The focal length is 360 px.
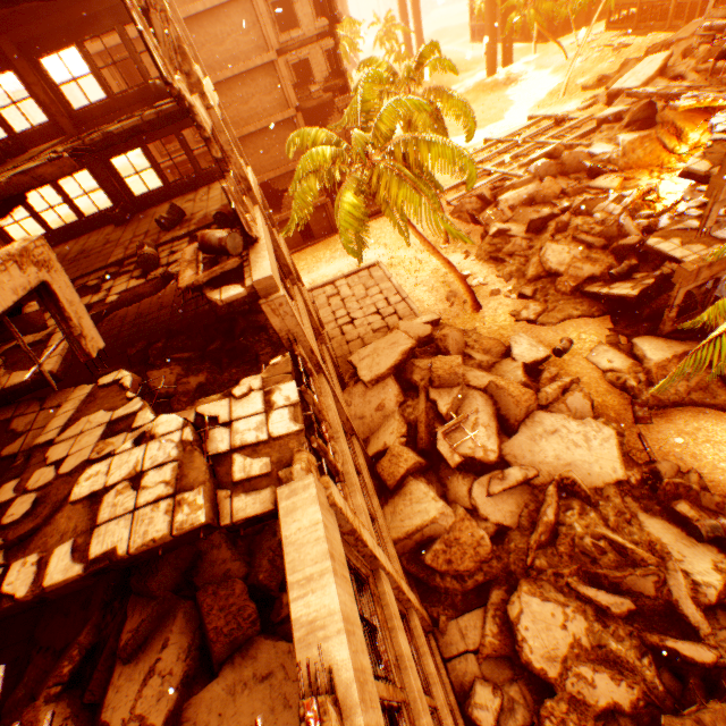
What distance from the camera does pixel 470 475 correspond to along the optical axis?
39.4 ft

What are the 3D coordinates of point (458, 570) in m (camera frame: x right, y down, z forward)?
(2.74, 5.91, 10.37)

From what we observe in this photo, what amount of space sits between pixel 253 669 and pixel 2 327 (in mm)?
5503

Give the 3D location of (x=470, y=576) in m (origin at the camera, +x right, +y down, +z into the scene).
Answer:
(3.13, 6.25, 10.61)

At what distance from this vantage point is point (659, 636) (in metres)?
8.55

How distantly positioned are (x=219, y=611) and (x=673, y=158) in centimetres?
3213

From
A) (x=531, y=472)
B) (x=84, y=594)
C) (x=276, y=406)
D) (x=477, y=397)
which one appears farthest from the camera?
(x=477, y=397)

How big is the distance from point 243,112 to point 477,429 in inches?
1009

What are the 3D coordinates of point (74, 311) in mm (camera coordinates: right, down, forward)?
(-3914, -700, 4922)

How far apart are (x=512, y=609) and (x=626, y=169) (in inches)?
1073

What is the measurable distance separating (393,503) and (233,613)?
710cm

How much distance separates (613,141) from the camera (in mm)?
25422

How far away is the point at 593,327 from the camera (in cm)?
1659

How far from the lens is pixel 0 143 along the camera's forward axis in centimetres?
1146

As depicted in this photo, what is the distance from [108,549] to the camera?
4.40m

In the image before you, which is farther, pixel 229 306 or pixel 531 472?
pixel 531 472

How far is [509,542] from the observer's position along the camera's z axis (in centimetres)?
1079

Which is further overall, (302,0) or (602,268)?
(302,0)

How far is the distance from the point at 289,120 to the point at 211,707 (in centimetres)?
3009

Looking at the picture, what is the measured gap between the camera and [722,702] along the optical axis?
7.58 m

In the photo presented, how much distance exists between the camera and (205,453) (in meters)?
5.20

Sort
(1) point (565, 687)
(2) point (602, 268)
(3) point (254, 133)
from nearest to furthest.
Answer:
1. (1) point (565, 687)
2. (2) point (602, 268)
3. (3) point (254, 133)

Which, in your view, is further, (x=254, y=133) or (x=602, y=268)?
(x=254, y=133)
